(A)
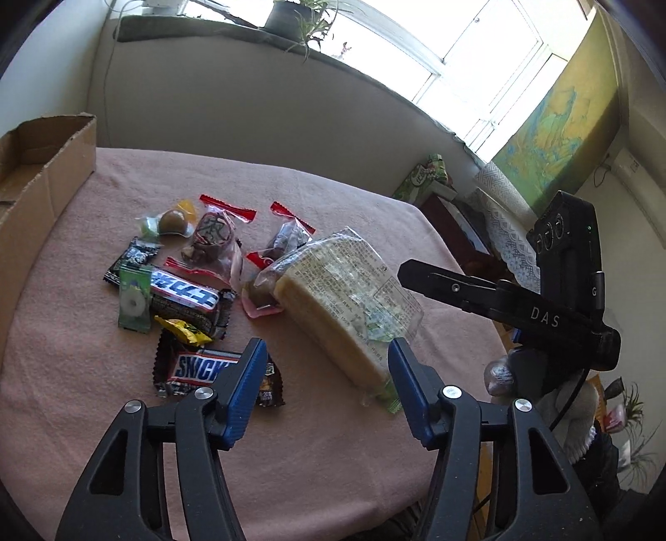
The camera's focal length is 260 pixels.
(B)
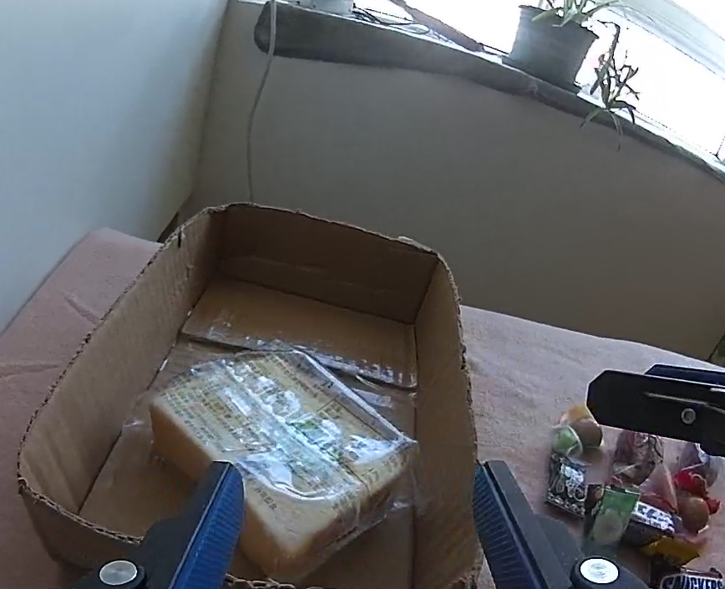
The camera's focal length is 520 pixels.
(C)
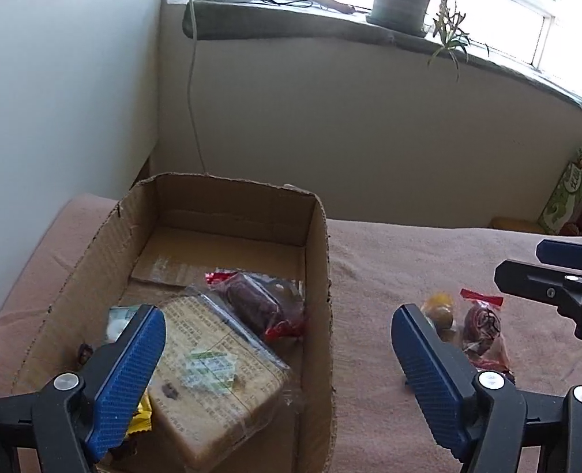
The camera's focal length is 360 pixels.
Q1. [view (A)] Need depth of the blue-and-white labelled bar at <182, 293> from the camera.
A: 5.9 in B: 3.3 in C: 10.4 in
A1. A

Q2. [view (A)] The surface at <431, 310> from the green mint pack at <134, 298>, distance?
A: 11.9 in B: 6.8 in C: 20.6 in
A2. A

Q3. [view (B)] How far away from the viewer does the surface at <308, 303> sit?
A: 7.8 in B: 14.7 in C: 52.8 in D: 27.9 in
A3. B

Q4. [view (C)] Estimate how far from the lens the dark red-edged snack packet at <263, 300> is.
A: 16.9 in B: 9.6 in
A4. B

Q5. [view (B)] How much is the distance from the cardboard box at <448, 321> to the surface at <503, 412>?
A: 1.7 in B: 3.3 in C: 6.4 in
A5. B

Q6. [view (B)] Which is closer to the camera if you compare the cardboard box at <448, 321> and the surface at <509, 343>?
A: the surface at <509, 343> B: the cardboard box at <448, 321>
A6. B

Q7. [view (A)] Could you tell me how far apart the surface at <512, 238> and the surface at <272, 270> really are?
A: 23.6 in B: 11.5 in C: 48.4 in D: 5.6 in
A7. C

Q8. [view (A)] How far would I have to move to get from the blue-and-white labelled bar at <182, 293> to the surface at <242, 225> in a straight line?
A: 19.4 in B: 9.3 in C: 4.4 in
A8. C

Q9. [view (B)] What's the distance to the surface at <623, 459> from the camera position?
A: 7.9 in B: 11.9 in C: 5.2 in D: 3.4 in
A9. B

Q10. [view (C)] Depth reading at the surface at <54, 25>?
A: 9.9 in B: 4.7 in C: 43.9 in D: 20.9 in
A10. A

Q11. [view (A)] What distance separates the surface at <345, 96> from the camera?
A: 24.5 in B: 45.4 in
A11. A

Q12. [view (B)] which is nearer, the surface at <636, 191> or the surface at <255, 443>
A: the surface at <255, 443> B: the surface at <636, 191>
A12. A

